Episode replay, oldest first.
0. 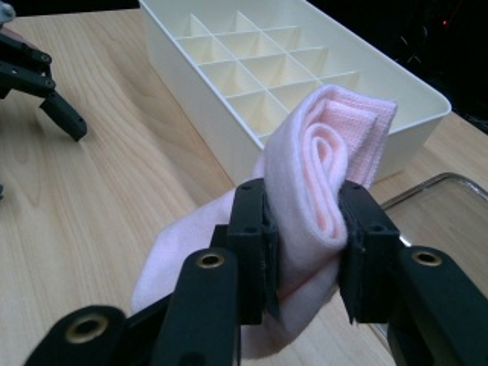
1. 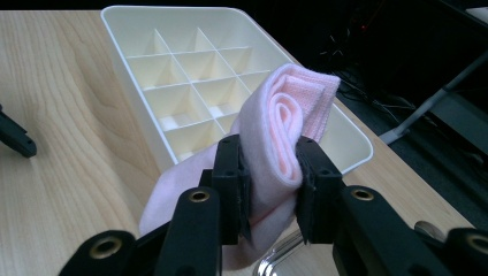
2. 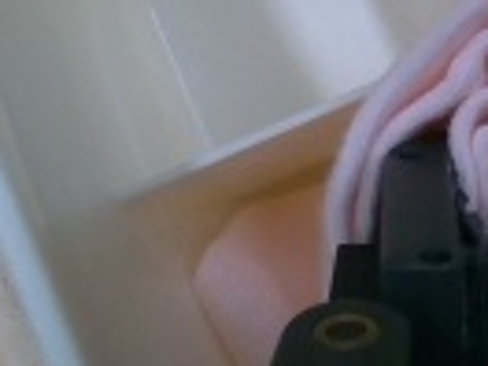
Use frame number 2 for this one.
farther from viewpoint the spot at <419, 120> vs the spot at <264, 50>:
The spot at <264, 50>.
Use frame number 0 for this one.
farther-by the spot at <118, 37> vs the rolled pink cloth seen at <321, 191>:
37 centimeters.
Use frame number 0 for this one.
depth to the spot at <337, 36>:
38 centimeters.
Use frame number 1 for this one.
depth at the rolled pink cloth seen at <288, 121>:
9 centimeters.
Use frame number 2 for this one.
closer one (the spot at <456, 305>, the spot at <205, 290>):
The spot at <456, 305>.
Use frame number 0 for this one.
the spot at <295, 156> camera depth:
8 centimeters.
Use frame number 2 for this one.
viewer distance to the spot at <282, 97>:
15 centimeters.
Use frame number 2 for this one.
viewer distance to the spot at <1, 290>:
15 centimeters.
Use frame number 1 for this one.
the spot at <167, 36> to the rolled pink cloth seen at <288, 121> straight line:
31 centimeters.
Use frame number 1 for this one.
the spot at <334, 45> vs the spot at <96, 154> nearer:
The spot at <96, 154>.
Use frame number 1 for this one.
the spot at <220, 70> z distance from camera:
35 centimeters.
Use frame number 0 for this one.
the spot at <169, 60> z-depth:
32 centimeters.
